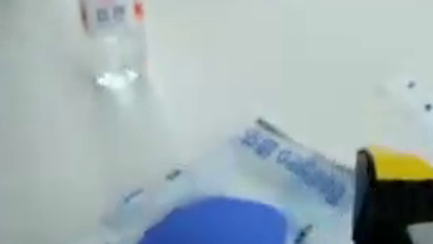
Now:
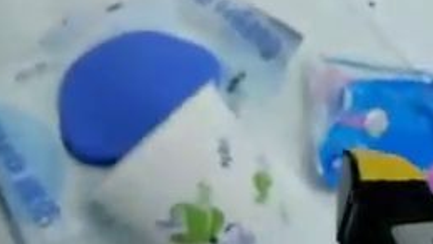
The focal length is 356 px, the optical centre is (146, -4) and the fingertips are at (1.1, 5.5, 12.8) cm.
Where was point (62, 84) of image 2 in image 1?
out of view
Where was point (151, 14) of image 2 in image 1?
[211, 176]
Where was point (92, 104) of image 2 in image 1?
out of view
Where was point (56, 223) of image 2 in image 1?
out of view
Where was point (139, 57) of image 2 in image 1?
[206, 228]
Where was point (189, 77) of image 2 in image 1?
[258, 242]
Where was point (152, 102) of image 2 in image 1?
out of view
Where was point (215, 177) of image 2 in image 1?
out of view
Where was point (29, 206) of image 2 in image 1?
out of view
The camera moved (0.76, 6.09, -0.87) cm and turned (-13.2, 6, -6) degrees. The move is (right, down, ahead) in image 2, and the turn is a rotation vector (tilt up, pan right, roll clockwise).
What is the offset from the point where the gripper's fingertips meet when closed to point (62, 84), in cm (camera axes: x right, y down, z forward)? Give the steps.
In image 1: out of view, so can't triangulate
Depth ~ 20.4 cm
Right of the camera ~ -5.0 cm
Down from the camera ~ 5.3 cm
From the fingertips = (right, down, depth) - fingertips = (-5.0, 5.3, 20.4) - (1.1, 5.5, 12.8) = (-6.1, -0.2, 7.6) cm
Between the fingers? no
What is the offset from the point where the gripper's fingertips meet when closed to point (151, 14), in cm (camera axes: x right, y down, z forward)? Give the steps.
In image 1: (211, 176)
Lens distortion: too large to triangulate
Depth ~ 25.4 cm
Right of the camera = (x - centre x) * depth / focal length = (151 - 146) * 25.4 / 356 = 0.4 cm
Down from the camera = (y - centre y) * depth / focal length = (14 - (-4)) * 25.4 / 356 = 1.3 cm
From the fingertips = (right, down, depth) - fingertips = (0.4, 1.3, 25.4) - (1.1, 5.5, 12.8) = (-0.7, -4.2, 12.6) cm
Between the fingers? no
